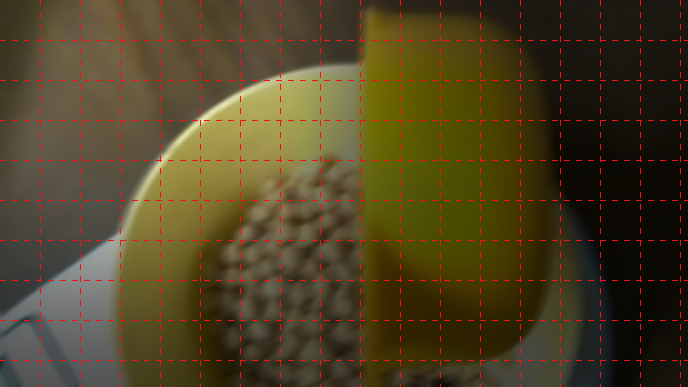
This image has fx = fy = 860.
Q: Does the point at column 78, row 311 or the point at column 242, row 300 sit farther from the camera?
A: The point at column 78, row 311.
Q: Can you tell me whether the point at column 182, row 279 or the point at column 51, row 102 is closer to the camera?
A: The point at column 182, row 279.
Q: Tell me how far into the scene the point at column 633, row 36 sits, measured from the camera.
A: 0.31 metres.
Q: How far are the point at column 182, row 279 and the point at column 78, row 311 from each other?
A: 0.06 metres.
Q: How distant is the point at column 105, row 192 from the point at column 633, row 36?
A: 0.20 metres.
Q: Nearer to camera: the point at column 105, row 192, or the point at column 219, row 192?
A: The point at column 219, row 192.
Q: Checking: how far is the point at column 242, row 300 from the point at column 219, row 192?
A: 0.03 metres.
